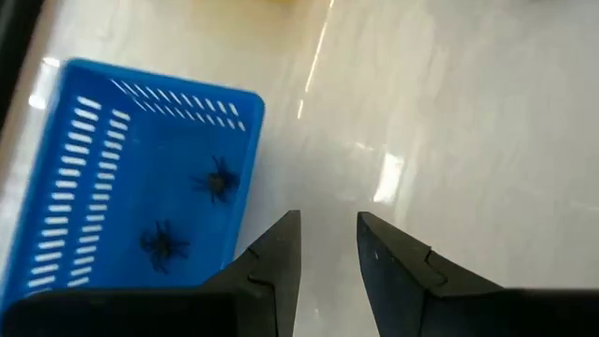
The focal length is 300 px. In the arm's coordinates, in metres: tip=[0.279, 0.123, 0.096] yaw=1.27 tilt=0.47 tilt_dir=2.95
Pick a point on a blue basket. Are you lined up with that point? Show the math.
Blue basket: pixel (140, 125)
Going straight down, the gripper lands at: (325, 216)
Error right in the picture ≈ -0.130 m
Error up in the picture ≈ 0.063 m
Picture right, in the arm's axes = (cos(yaw), sin(yaw)) = (cos(1.27), sin(1.27)) = (0.296, 0.955)
Picture up, in the arm's axes = (-sin(yaw), cos(yaw)) = (-0.955, 0.296)
Move = error right × picture right + error up × picture up = -0.130 × (0.296, 0.955) + 0.063 × (-0.955, 0.296) = (-0.099, -0.106) m
Target = tip + move = (0.279, 0.123) + (-0.099, -0.106) = (0.180, 0.017) m
Length of the move = √((-0.099)² + (-0.106)²) = 0.145 m
Lined up (within 0.02 m)? 0.145 ≥ 0.02, so no
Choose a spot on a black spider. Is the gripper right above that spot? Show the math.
Black spider: pixel (165, 248)
Going straight down, the gripper lands at: (325, 216)
Error right in the picture ≈ -0.110 m
Error up in the picture ≈ -0.023 m
Picture right, in the arm's axes = (cos(yaw), sin(yaw)) = (cos(1.27), sin(1.27)) = (0.296, 0.955)
Picture up, in the arm's axes = (-sin(yaw), cos(yaw)) = (-0.955, 0.296)
Move = error right × picture right + error up × picture up = -0.110 × (0.296, 0.955) + (-0.023) × (-0.955, 0.296) = (-0.011, -0.112) m
Target = tip + move = (0.279, 0.123) + (-0.011, -0.112) = (0.268, 0.011) m
Length of the move = √((-0.011)² + (-0.112)²) = 0.113 m
Lined up (within 0.02 m)? 0.113 ≥ 0.02, so no
